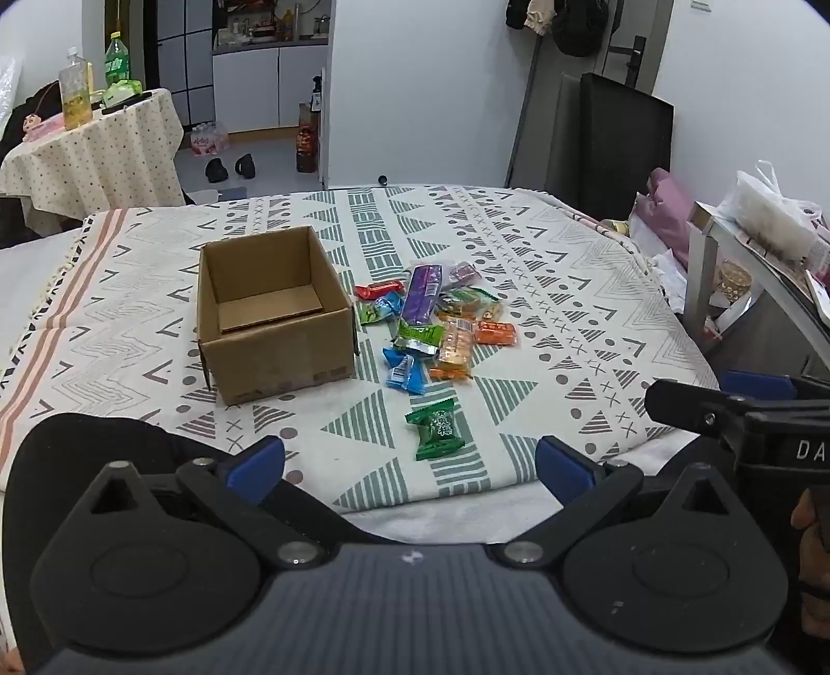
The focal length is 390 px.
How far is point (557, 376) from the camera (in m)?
0.464
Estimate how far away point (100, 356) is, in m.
0.419
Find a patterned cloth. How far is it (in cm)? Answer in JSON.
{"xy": [110, 345], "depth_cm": 43.7}
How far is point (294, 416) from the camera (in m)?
0.394
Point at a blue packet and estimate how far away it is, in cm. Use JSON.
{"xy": [404, 376], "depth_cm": 43.2}
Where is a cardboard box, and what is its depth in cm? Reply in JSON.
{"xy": [275, 312], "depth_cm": 50.2}
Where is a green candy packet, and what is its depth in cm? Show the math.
Position in the image: (436, 420)
Edge pixels: (428, 406), (442, 456)
Size in pixels = √((442 - 428)² + (456 - 406)²) = 52 px
True size ≈ 5.5 cm
Distance from the camera = focal length · true size / size in pixels = 390 · 5.5 / 52 = 41.2 cm
